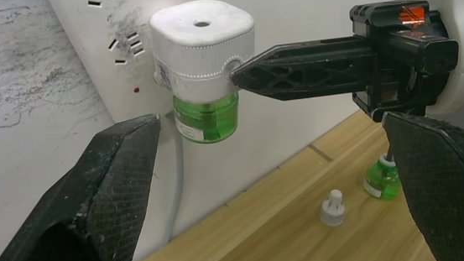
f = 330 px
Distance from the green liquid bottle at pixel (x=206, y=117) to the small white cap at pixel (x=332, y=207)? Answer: 23.4 cm.
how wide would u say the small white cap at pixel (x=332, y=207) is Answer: 2.7 cm.
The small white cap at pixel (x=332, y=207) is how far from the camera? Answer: 35.9 cm.
